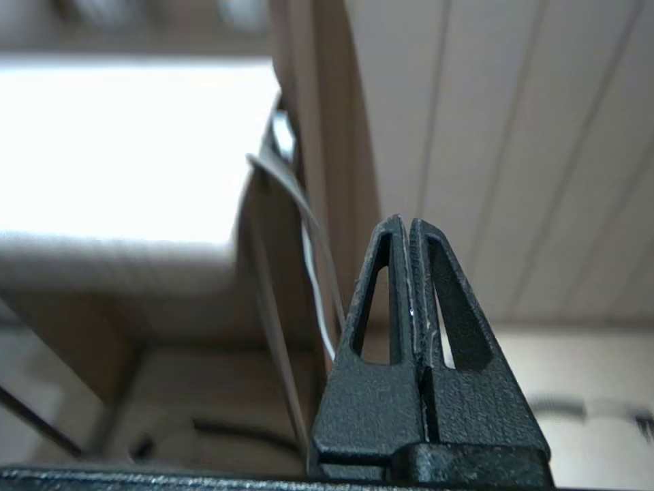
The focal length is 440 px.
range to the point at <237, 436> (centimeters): 93.5
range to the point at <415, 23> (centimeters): 53.6
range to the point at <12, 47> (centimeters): 50.2
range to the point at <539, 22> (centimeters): 52.1
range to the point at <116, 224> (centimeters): 28.9
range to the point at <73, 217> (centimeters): 29.8
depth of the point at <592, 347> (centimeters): 98.5
